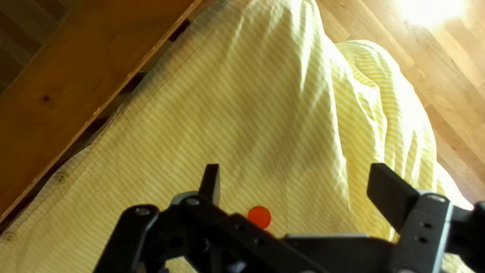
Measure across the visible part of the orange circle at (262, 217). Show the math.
Physical size ≈ 3.3 cm
Edge pixels: (250, 209), (269, 222)
Size in the image = √((269 - 250)² + (222 - 209)²) = 23 px
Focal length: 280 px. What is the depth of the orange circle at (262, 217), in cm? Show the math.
Depth = focal length × physical size / size in the image = 280 × 3.3 / 23 = 40.2 cm
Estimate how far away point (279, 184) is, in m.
0.364
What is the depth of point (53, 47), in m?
0.227
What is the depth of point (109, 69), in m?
0.234
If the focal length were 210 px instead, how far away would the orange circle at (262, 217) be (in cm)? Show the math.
Depth = focal length × physical size / size in the image = 210 × 3.3 / 23 = 30.1 cm
